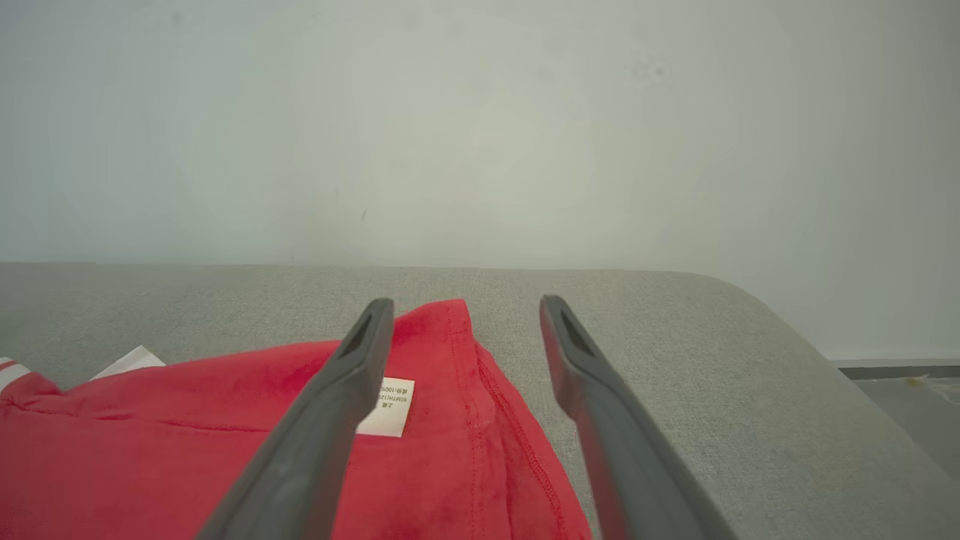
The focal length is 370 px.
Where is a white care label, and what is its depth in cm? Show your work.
Position in the image: (385, 422)
Opposite edges: (378, 435), (394, 378)
Size in the image = sqrt((394 - 378)^2 + (435 - 378)^2) = 59 px
Physical size ≈ 3.3 cm
Depth = focal length * physical size / size in the image = 370 * 3.3 / 59 = 20.7 cm
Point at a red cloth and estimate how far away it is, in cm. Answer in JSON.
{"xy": [128, 448], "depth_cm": 17.9}
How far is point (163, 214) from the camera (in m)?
0.524
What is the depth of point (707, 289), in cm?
41.3
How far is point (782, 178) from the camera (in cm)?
51.9
